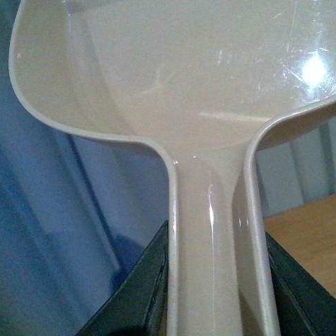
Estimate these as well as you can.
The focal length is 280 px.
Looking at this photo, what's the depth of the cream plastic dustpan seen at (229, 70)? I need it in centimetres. approximately 17.2 cm
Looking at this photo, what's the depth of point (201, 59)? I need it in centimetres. approximately 18.0 cm
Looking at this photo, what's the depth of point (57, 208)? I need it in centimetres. approximately 62.4 cm
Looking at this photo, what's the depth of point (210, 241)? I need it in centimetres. approximately 8.8 cm
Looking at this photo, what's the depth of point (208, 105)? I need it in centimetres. approximately 16.9 cm
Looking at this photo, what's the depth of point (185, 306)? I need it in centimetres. approximately 7.8 cm
